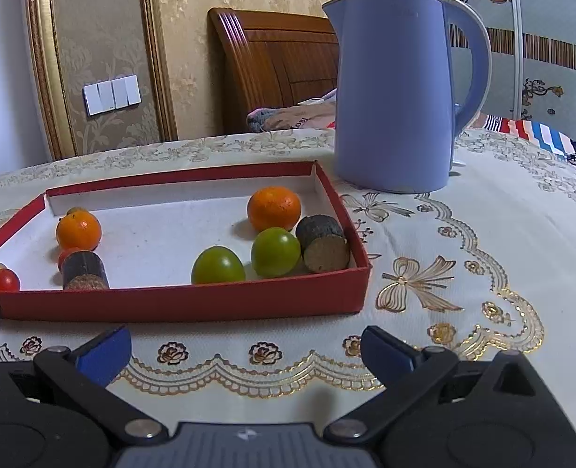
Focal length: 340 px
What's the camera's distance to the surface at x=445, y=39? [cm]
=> 32.8cm
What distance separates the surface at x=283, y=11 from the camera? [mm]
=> 1367mm
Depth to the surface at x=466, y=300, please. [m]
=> 0.219m
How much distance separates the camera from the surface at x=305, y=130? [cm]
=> 64.8cm
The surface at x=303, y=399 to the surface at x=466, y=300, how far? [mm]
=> 135mm
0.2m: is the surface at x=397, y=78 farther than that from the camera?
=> yep
